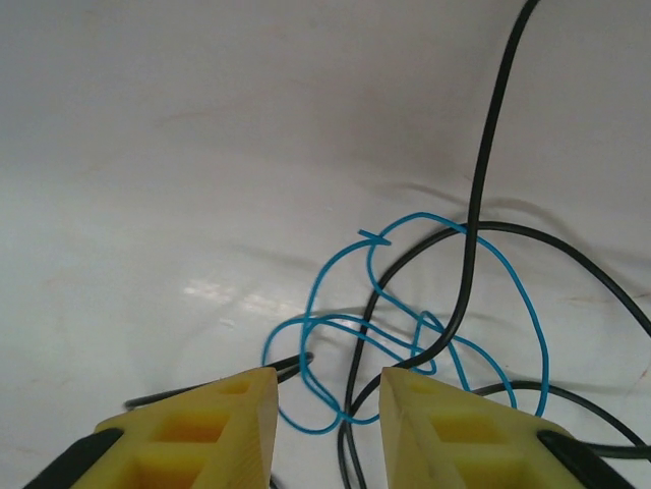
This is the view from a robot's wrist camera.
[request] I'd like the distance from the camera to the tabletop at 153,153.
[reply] roughly 15.6 centimetres
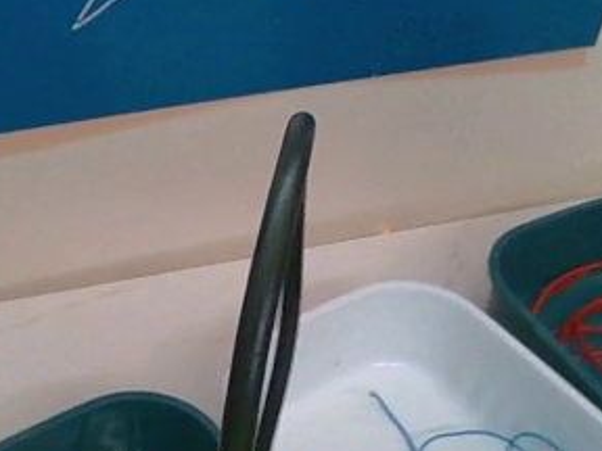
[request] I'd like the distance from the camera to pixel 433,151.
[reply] roughly 60.5 centimetres
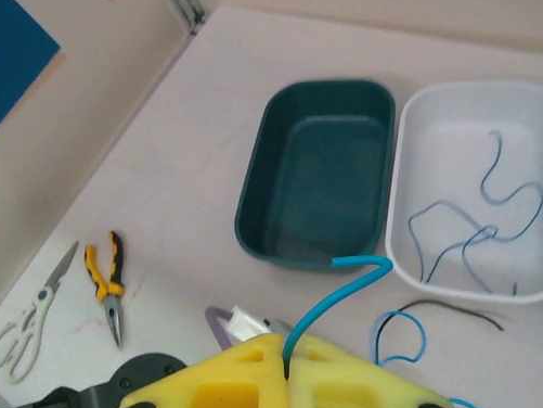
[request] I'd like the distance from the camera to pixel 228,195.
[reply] roughly 58.4 centimetres
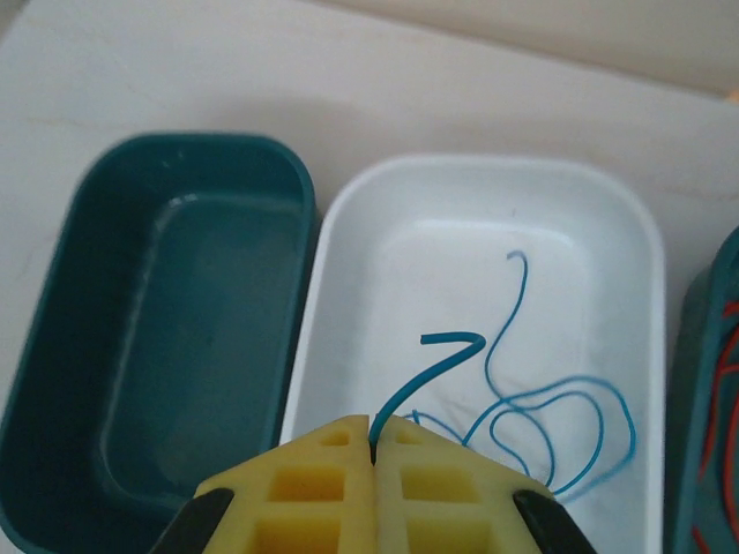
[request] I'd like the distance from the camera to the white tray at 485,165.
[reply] roughly 23.4 centimetres
